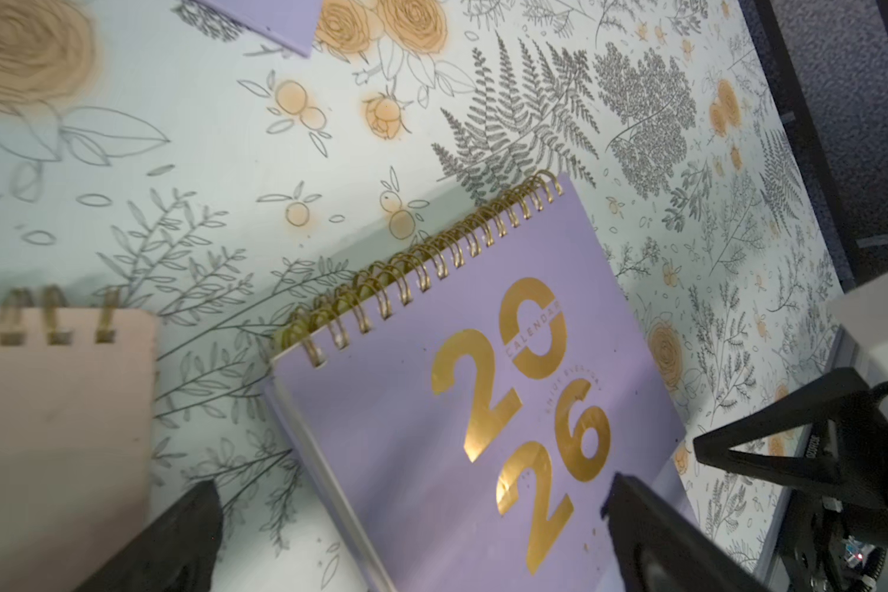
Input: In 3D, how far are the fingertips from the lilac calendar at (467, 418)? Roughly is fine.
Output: Around 33 millimeters.
